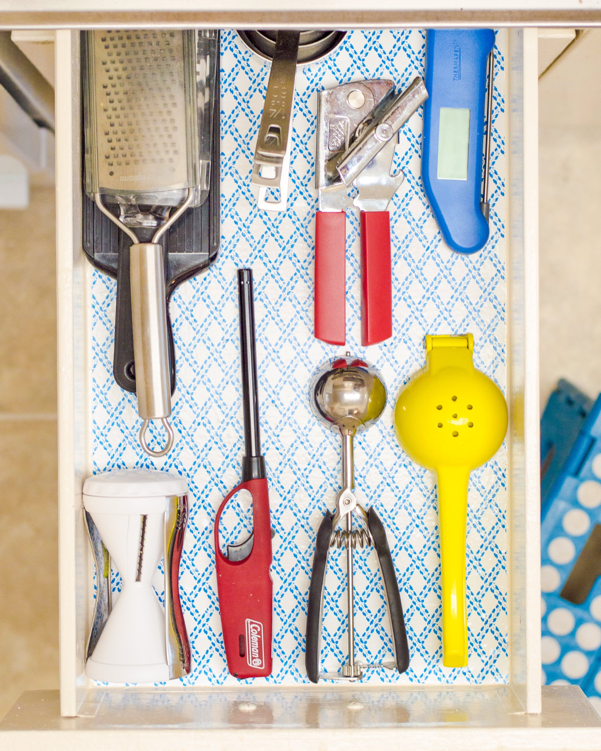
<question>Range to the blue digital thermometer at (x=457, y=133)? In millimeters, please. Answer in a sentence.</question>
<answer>The distance from the camera to the blue digital thermometer at (x=457, y=133) is 635 millimeters.</answer>
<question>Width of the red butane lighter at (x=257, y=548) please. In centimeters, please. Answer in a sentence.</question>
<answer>The breadth of the red butane lighter at (x=257, y=548) is about 3.6 centimeters.</answer>
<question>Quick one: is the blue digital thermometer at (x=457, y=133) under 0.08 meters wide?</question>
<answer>yes</answer>
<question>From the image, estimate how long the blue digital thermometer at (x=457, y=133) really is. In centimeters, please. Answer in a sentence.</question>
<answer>The physical length of the blue digital thermometer at (x=457, y=133) comes to roughly 15.1 centimeters.</answer>
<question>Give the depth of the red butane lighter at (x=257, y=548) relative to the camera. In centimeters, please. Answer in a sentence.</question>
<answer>The distance between the lens and the red butane lighter at (x=257, y=548) is 62.2 centimeters.</answer>
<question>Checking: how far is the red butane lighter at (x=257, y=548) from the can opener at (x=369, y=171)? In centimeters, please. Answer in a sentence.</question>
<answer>The red butane lighter at (x=257, y=548) and the can opener at (x=369, y=171) sit about 26.3 centimeters from each other.</answer>
